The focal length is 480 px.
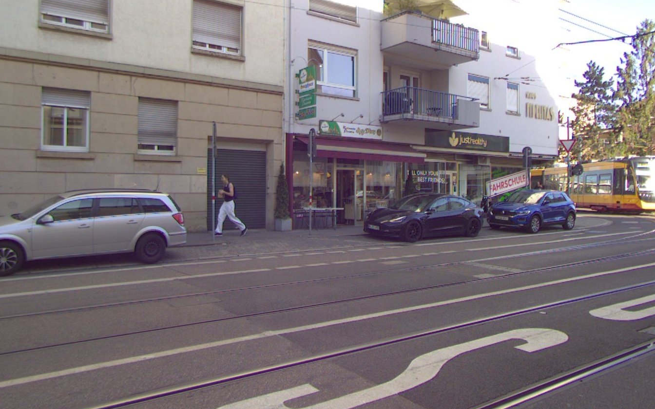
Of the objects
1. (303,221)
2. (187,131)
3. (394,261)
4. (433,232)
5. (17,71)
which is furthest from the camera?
(303,221)

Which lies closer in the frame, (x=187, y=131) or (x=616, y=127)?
(x=187, y=131)

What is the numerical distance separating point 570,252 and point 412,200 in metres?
6.76

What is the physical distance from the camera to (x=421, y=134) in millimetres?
20623

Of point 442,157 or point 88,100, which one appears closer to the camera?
point 88,100

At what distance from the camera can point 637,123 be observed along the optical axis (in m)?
54.8

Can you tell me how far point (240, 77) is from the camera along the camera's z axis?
15.4m

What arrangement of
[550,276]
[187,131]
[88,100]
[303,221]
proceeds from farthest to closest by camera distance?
[303,221] > [187,131] > [88,100] > [550,276]

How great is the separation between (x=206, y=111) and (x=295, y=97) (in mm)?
3421

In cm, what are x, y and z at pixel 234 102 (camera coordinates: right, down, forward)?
(-304, -317, 1533)

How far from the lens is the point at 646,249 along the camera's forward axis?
1174cm

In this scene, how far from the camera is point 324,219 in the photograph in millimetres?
18096

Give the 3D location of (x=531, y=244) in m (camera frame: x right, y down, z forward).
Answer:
(5.24, 0.97, 12.68)

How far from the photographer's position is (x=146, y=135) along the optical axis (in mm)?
13918

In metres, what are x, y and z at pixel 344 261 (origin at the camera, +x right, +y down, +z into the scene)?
(0.32, 1.08, 9.57)

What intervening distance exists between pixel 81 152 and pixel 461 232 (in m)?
12.2

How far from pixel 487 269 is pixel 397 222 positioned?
592cm

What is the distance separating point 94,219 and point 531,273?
325 inches

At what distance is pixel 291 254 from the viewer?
11.1m

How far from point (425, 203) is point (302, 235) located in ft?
13.5

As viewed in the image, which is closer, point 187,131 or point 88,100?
point 88,100

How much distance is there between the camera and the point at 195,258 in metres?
10.7

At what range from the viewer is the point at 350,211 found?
19699mm
